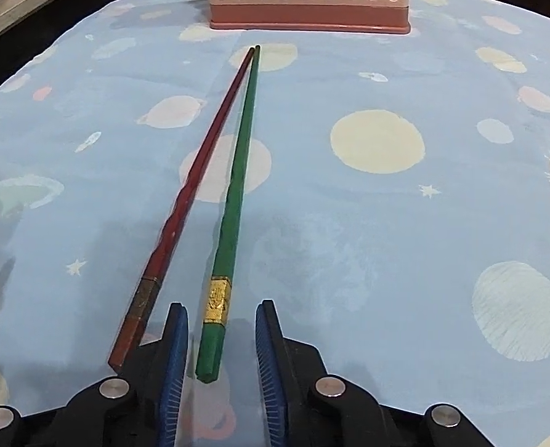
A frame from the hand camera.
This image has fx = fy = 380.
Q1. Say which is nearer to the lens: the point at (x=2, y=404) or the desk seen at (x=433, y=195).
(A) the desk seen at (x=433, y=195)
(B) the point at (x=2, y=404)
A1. B

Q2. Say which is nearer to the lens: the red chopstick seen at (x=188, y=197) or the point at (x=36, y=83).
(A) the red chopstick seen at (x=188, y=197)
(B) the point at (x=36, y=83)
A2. A

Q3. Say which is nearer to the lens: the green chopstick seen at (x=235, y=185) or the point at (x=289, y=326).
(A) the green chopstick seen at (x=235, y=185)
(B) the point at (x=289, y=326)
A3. B

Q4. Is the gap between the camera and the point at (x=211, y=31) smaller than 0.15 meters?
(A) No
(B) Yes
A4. A

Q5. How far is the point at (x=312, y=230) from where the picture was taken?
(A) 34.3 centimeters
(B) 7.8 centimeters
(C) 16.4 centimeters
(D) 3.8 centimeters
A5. C

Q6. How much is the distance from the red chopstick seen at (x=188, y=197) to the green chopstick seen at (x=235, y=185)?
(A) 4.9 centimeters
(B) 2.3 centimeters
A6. B

